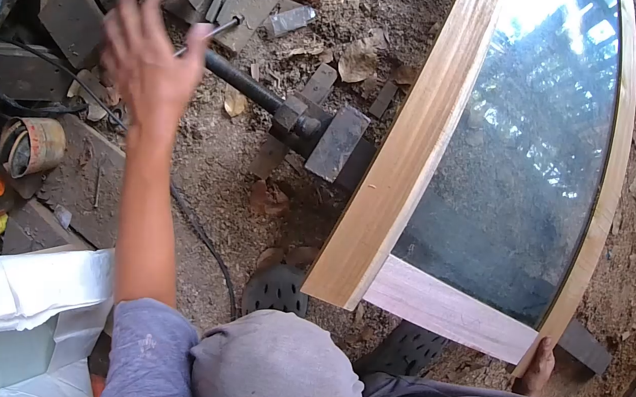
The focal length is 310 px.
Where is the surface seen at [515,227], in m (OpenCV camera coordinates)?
(0.410, 0.067, 0.556)

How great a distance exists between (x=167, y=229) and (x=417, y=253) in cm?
31.9

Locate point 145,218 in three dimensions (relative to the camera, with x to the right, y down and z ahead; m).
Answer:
(-0.190, 0.026, 0.310)

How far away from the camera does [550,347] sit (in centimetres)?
40.2

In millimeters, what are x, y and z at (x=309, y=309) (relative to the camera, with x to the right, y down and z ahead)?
(-15, 221, 595)

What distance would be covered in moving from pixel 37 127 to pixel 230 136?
1.237ft

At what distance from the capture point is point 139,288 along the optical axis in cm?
30.9

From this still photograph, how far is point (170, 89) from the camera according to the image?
0.977 feet

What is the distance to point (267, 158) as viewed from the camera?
53.5 cm

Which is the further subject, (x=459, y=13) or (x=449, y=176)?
(x=449, y=176)

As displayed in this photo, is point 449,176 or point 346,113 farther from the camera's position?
point 449,176

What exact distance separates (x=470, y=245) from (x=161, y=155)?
416mm

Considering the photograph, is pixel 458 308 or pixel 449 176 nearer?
pixel 458 308

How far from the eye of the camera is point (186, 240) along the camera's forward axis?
22.18 inches

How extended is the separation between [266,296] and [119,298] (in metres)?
0.29

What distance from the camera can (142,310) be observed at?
287mm

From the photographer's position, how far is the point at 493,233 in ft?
1.84

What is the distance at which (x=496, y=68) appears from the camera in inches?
20.76

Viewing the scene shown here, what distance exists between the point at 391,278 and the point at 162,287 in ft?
0.94

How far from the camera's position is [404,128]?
385 mm

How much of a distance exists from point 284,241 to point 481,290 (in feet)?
1.17
